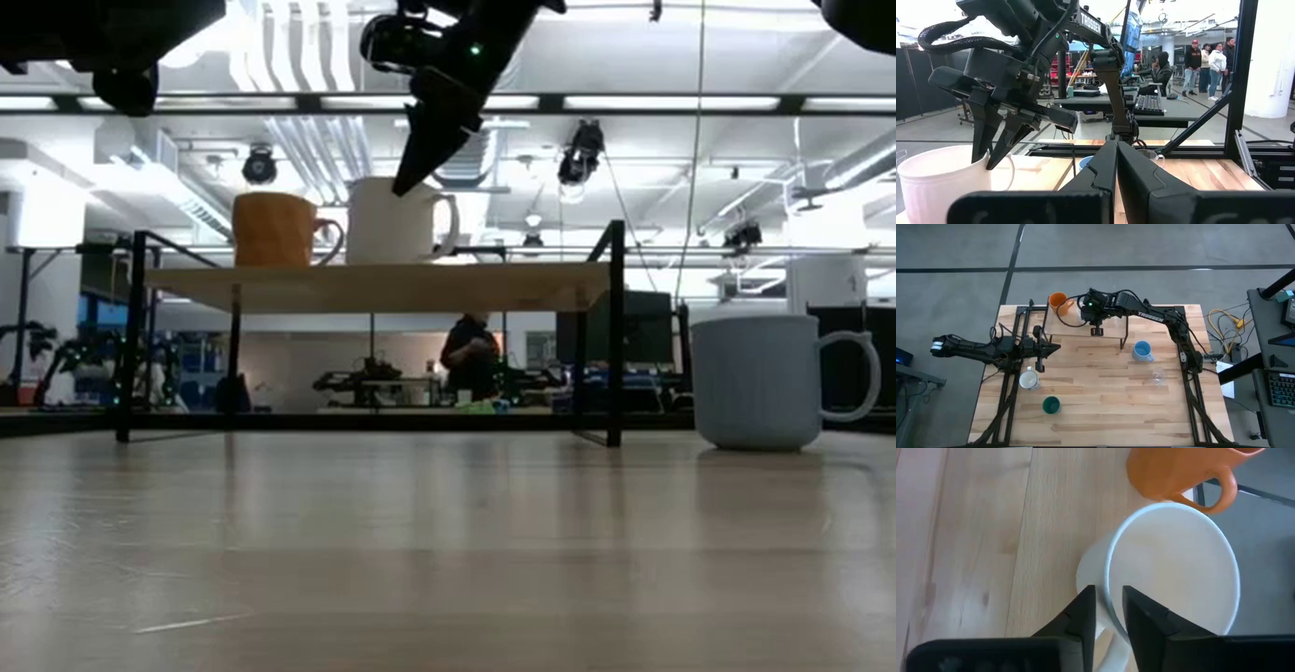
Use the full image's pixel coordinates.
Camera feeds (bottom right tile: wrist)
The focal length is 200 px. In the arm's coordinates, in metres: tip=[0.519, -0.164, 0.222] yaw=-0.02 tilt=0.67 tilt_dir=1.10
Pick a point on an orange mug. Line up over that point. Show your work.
Orange mug: pixel (1177, 473)
Going straight down, the gripper lands at: (1054, 601)
Gap right in the picture ≈ 0.070 m
Gap up in the picture ≈ 0.104 m
Picture right, in the arm's axes = (cos(yaw), sin(yaw)) = (cos(-0.02), sin(-0.02)) = (1.000, -0.020)
Picture up, in the arm's axes = (-sin(yaw), cos(yaw)) = (0.020, 1.000)
Move = gap right * picture right + gap up * picture up = 0.070 * (1.000, -0.020) + 0.104 * (0.020, 1.000) = (0.072, 0.103) m
Target = tip + move = (0.519, -0.164) + (0.072, 0.103) = (0.591, -0.061) m
Length of the move = sqrt(0.072^2 + 0.103^2) = 0.126 m
Already lined up (within 0.02 m)? 0.126 >= 0.02, so no
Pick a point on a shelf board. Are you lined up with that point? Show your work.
Shelf board: pixel (978, 541)
Going straight down, the gripper lands at: (1054, 601)
Gap right in the picture ≈ -0.117 m
Gap up in the picture ≈ 0.084 m
Picture right, in the arm's axes = (cos(yaw), sin(yaw)) = (cos(-0.02), sin(-0.02)) = (1.000, -0.020)
Picture up, in the arm's axes = (-sin(yaw), cos(yaw)) = (0.020, 1.000)
Move = gap right * picture right + gap up * picture up = -0.117 * (1.000, -0.020) + 0.084 * (0.020, 1.000) = (-0.115, 0.086) m
Target = tip + move = (0.519, -0.164) + (-0.115, 0.086) = (0.404, -0.078) m
Length of the move = sqrt((-0.115)^2 + 0.086^2) = 0.144 m
Lined up (within 0.02 m)? 0.144 >= 0.02, so no
